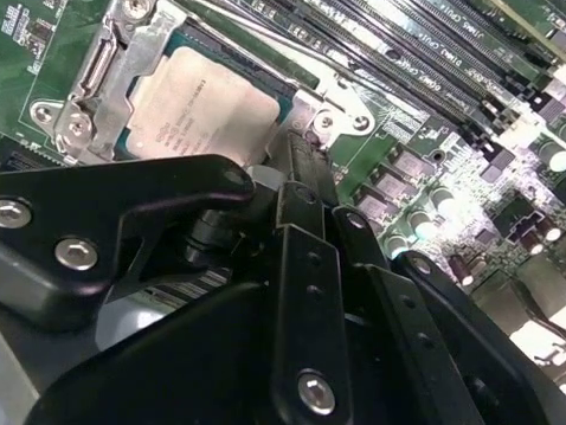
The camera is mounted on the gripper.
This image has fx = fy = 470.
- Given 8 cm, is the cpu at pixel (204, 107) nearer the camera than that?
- No.
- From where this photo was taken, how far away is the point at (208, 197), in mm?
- The point at (208, 197) has a depth from the camera of 101 mm.
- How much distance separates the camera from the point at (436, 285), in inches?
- The point at (436, 285) appears at a camera distance of 4.5 in.
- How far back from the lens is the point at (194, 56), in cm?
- In this image, the depth of the point at (194, 56) is roughly 14.1 cm.
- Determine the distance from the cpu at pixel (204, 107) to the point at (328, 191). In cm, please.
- The point at (328, 191) lies at a distance from the cpu at pixel (204, 107) of about 4.9 cm.
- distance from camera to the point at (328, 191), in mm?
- The point at (328, 191) lies at roughly 143 mm from the camera.
